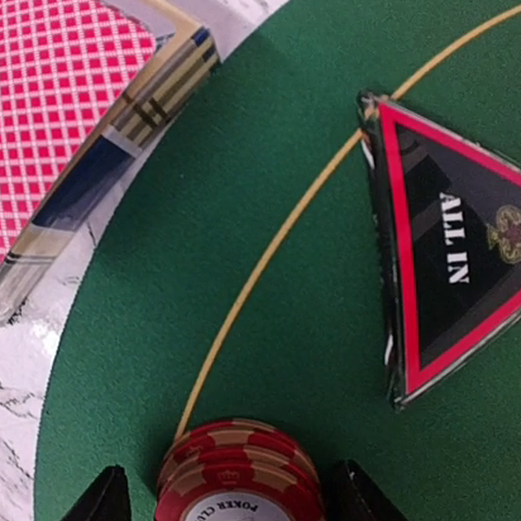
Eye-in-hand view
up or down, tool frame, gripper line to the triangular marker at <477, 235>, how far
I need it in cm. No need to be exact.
6 centimetres up.
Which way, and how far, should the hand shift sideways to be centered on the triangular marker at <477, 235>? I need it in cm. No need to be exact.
5 centimetres right.
